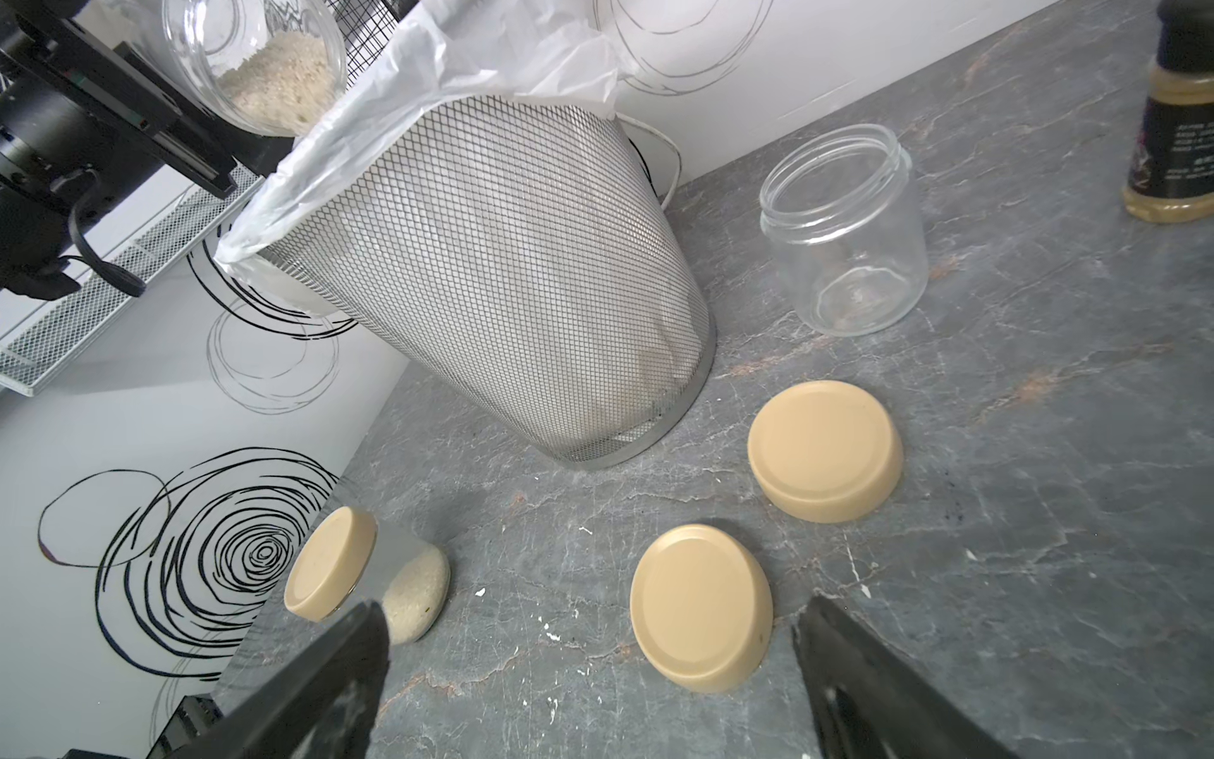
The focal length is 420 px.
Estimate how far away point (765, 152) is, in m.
0.512
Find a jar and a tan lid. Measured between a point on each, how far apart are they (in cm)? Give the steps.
Jar: pixel (841, 219), depth ≈ 23.8 cm
Tan lid: pixel (702, 594), depth ≈ 24.6 cm
Offset in the image plane ≈ 21.4 cm
Depth offset = 24.6 − 23.8 = 0.8 cm
Total distance = √(offset in the image plane² + depth offset²) = √(21.4² + 0.8²) = 21.4 cm
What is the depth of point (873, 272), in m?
0.258
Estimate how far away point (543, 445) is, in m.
0.368
